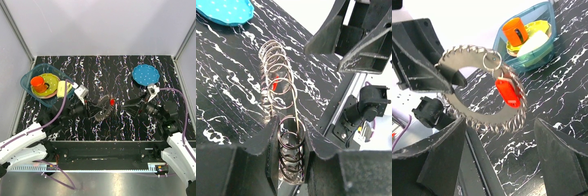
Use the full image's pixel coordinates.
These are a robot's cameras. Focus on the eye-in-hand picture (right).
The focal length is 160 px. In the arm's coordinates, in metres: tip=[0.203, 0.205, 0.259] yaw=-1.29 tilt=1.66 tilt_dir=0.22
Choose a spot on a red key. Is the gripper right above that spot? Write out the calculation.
Red key: at (508, 92)
Going straight down, the gripper lands at: (565, 191)
Gap right in the image ≈ 0.002 m
Gap up in the image ≈ 0.056 m
Image right, in the arm's axes = (cos(yaw), sin(yaw)) = (cos(-1.29), sin(-1.29)) = (0.277, -0.961)
Image up, in the arm's axes = (-sin(yaw), cos(yaw)) = (0.961, 0.277)
Move = gap right × image right + gap up × image up = 0.002 × (0.277, -0.961) + 0.056 × (0.961, 0.277) = (0.054, 0.014) m
New position = tip + move = (0.203, 0.205) + (0.054, 0.014) = (0.257, 0.219) m
Length of the move = √(0.054² + 0.014²) = 0.056 m
Lined up (within 0.02 m)? 0.056 ≥ 0.02, so no
